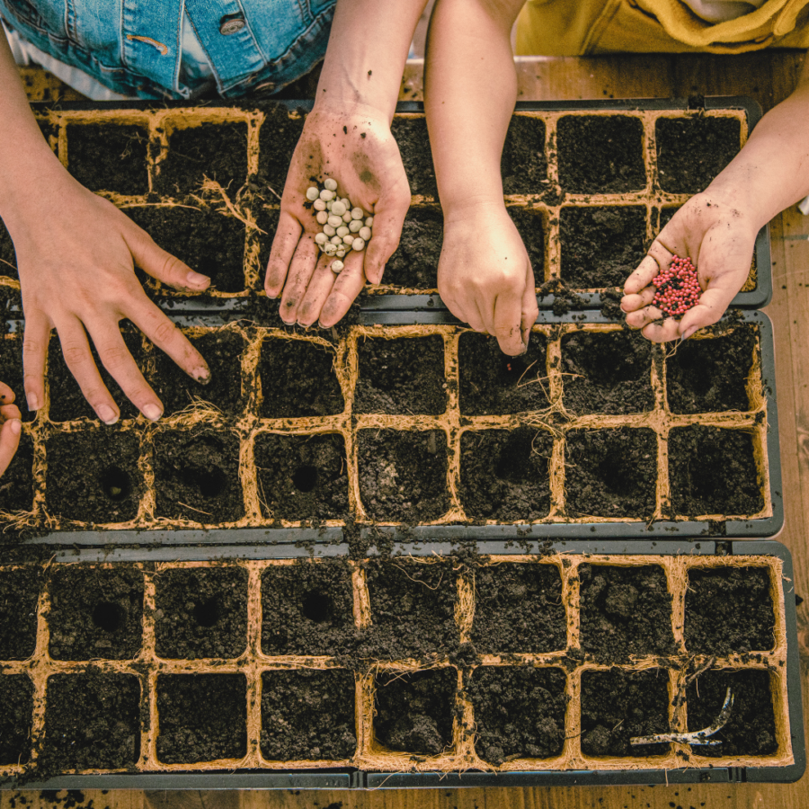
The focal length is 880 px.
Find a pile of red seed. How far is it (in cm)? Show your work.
Pixel: (677, 288)
Endpoints: (670, 316), (686, 257)
Apparent size = sqrt((686 - 670)^2 + (316 - 257)^2) = 61 px
True size: about 3.0 cm
Distance = focal length * true size / apparent size = 880 * 3.0 / 61 = 43.3 cm
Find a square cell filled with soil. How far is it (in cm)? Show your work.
Pixel: (625, 612)
Endpoints: (595, 564), (652, 653)
Apparent size = sqrt((652 - 595)^2 + (653 - 564)^2) = 106 px
True size: about 5.4 cm
Distance = focal length * true size / apparent size = 880 * 5.4 / 106 = 44.8 cm
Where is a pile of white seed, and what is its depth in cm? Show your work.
Pixel: (338, 223)
Endpoints: (323, 183), (343, 265)
Apparent size = sqrt((343 - 323)^2 + (265 - 183)^2) = 84 px
True size: about 4.2 cm
Distance = focal length * true size / apparent size = 880 * 4.2 / 84 = 44.0 cm
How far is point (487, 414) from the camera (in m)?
0.46
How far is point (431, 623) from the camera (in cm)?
45.5
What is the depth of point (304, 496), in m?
0.46
